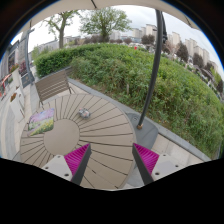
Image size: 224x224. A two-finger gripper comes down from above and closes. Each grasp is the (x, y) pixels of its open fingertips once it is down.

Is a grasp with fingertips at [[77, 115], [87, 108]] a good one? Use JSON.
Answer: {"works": true}

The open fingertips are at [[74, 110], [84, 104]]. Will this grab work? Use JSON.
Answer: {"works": false, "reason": "misses"}

